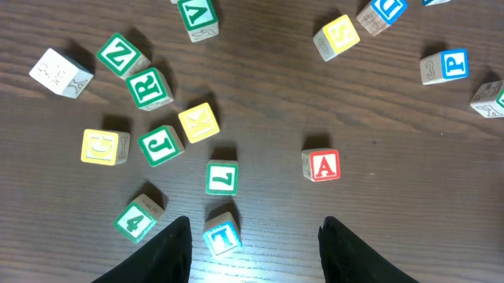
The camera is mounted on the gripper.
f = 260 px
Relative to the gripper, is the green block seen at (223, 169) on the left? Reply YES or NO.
YES

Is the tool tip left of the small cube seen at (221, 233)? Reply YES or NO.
NO

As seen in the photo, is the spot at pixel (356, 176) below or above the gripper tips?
In the photo, the spot at pixel (356, 176) is above the gripper tips.

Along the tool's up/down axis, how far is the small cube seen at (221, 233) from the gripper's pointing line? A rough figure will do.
Nudge it 11 cm down.

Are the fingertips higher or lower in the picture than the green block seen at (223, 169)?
In the picture, the fingertips appear lower than the green block seen at (223, 169).

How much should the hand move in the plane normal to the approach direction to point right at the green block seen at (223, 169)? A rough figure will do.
Go 3 cm left and 6 cm down.

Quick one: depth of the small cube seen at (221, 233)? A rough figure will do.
It's roughly 24 cm from the lens.

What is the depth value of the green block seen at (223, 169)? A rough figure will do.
24 cm from the camera.

